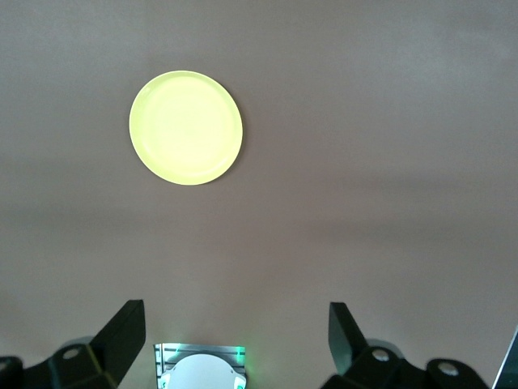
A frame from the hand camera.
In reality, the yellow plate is 18 centimeters wide.
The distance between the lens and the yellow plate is 53 centimeters.
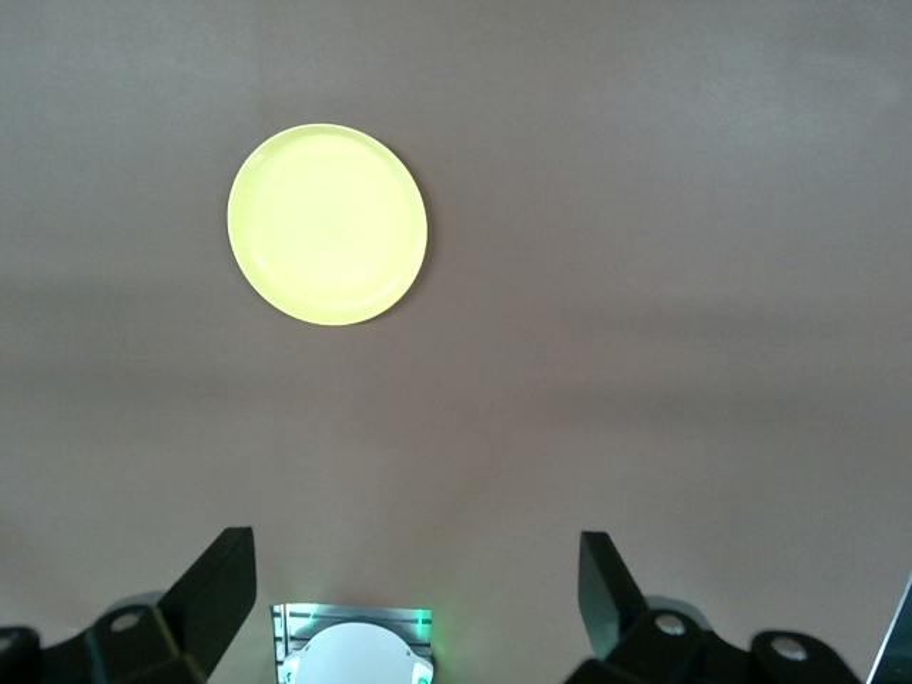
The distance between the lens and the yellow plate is 52 centimeters.
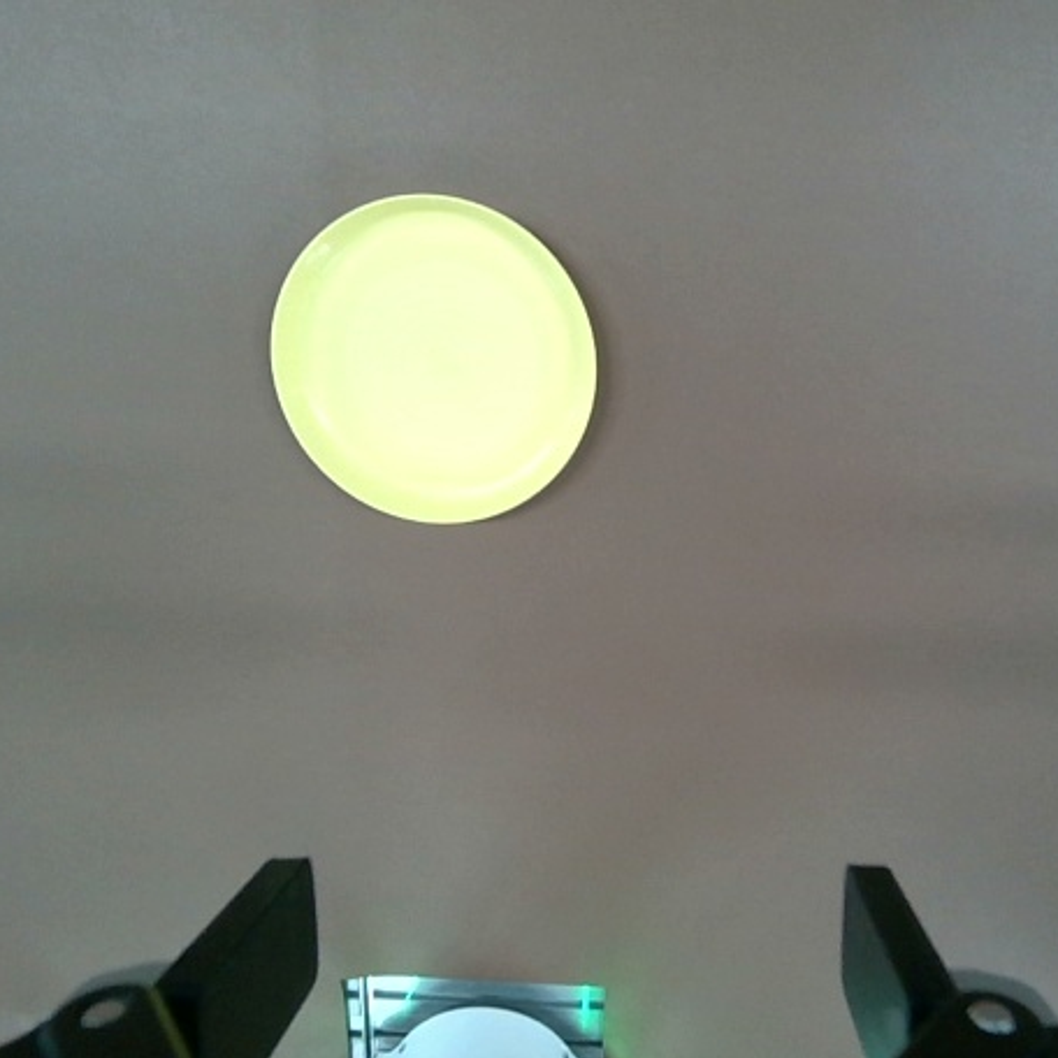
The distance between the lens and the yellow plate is 52 centimeters.
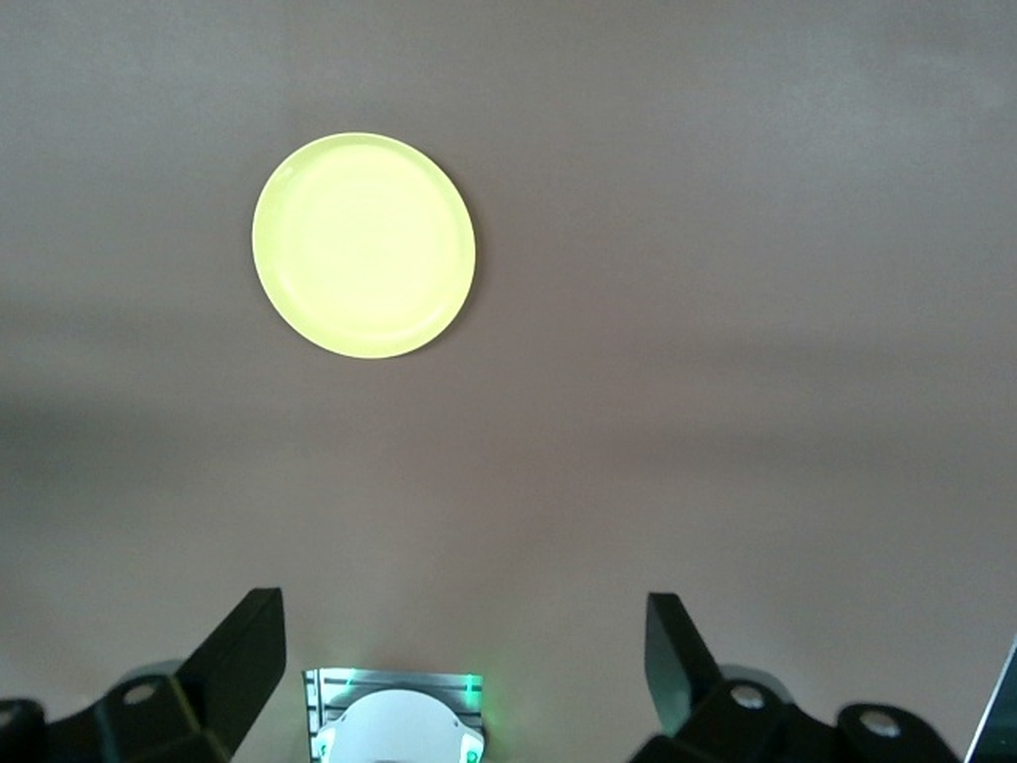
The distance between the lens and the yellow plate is 52 centimeters.
